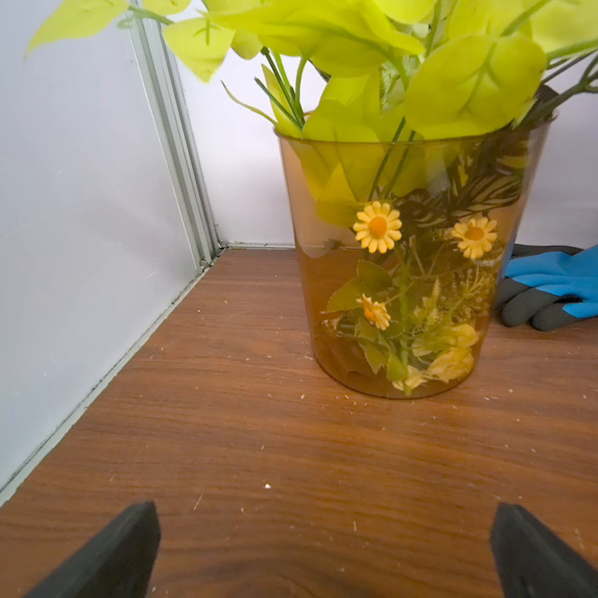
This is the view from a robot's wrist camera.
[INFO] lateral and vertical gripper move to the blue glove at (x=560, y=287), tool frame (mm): right: 217; down: 34
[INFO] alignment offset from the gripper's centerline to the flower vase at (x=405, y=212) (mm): right: 47; up: 48
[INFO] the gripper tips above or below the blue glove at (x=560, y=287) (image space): below
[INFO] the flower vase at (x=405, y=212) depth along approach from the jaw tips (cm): 12.6
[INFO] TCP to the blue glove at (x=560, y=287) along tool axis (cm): 22.4
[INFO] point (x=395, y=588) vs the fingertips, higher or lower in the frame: lower
